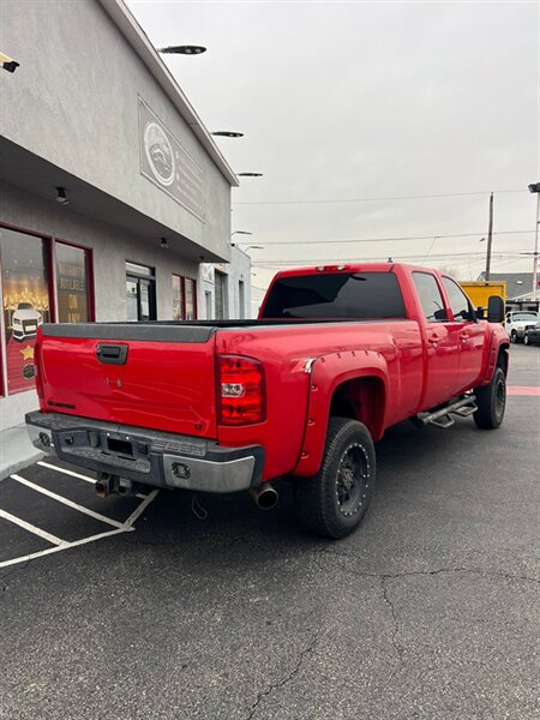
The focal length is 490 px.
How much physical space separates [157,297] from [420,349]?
31.5 ft

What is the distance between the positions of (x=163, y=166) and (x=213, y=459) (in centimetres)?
885

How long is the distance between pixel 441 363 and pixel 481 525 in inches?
66.1

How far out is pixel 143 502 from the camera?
4289 millimetres

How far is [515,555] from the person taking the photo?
335cm

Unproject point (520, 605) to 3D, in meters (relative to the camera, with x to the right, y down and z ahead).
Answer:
(1.41, 1.38, 2.77)

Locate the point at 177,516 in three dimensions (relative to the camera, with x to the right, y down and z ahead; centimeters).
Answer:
(-75, 126, 398)

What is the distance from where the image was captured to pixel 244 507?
13.7ft

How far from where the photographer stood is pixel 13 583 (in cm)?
303

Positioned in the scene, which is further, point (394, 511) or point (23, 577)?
point (394, 511)

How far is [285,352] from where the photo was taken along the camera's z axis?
285cm

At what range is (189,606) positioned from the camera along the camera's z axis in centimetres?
279

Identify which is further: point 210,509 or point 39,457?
point 39,457

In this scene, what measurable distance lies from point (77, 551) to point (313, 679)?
1.96m

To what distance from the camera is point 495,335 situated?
669cm

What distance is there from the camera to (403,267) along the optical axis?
4.85m

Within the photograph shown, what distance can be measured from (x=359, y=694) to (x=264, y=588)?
3.08ft

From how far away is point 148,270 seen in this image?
40.7 ft

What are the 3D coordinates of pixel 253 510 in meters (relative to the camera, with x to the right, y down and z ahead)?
(-0.13, 1.25, 4.11)

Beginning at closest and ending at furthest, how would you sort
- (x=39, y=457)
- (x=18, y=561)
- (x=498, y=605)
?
1. (x=498, y=605)
2. (x=18, y=561)
3. (x=39, y=457)

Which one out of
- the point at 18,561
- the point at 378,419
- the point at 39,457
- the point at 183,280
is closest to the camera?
the point at 18,561

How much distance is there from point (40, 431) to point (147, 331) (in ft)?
4.15

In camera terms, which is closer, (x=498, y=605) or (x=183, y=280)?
(x=498, y=605)
